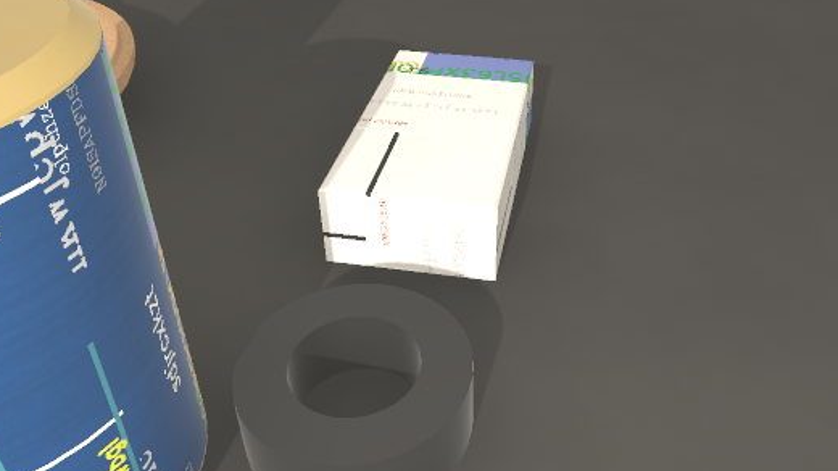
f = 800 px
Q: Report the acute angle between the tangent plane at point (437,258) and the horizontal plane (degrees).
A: 90
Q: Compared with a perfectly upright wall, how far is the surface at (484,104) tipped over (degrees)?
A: 90
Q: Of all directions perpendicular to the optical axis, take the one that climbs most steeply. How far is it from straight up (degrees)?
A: 38
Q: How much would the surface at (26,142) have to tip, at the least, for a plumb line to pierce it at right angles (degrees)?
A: 90
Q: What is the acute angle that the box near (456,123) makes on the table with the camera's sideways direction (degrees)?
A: 77
